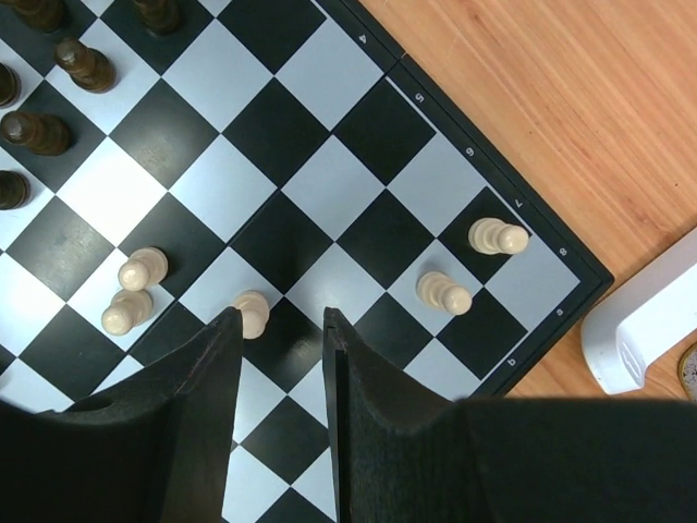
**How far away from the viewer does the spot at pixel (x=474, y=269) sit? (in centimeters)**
21.4 centimeters

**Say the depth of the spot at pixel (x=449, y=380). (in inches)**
8.7 inches

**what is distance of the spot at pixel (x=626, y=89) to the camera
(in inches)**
9.2 inches

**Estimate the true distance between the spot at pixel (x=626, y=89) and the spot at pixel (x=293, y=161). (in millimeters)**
164 millimeters

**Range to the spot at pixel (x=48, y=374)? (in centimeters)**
18.5 centimeters

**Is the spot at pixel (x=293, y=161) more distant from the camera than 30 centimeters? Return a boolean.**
false

